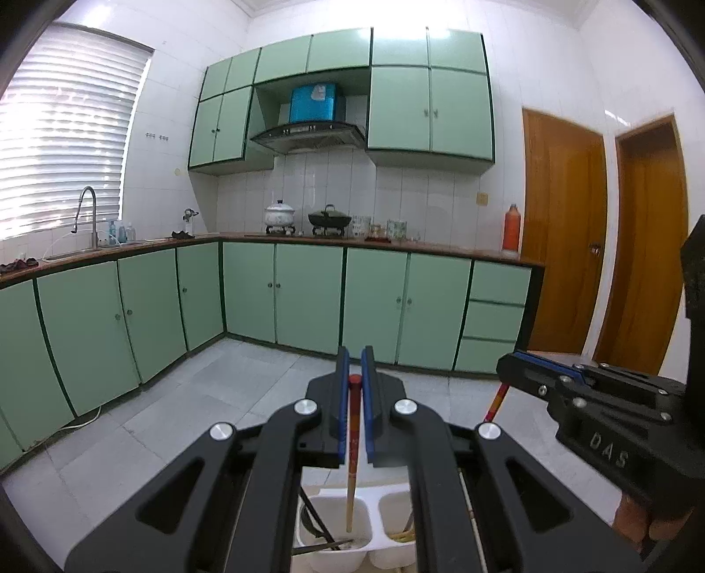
The nearer to the camera, of point (x=442, y=263) and point (x=176, y=184), is point (x=442, y=263).
distance from point (x=414, y=302) to point (x=442, y=263) is roughly 0.28 m
In this image, the depth of point (x=414, y=302) is roughly 1.54 m.
From point (x=257, y=221) to point (x=540, y=344) it is 2.73 m.
